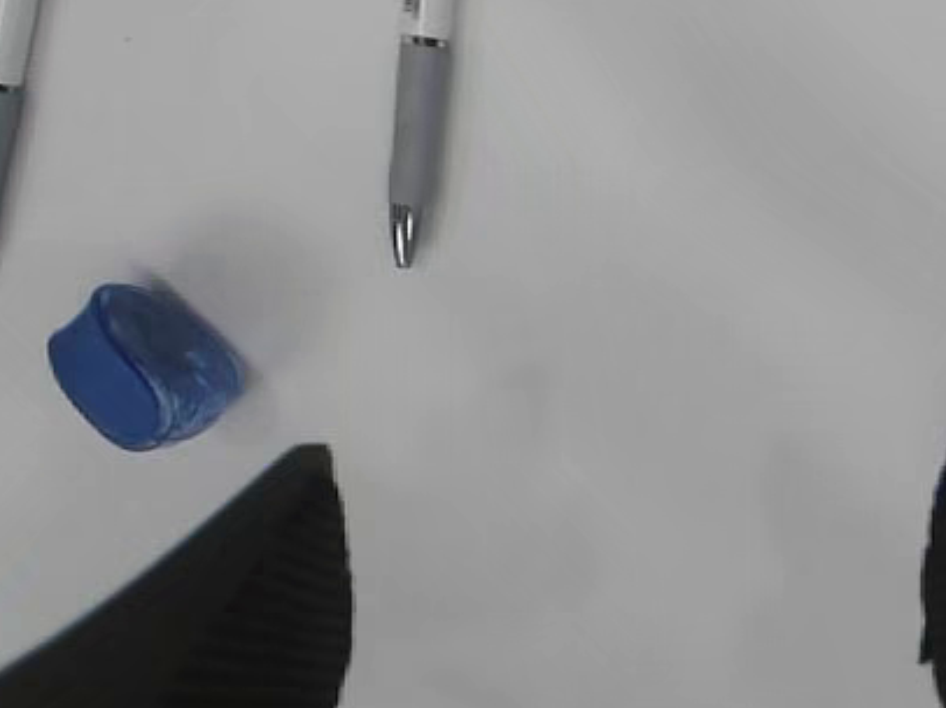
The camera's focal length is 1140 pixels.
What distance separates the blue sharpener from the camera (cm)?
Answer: 25.7
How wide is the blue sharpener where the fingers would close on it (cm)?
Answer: 3.9
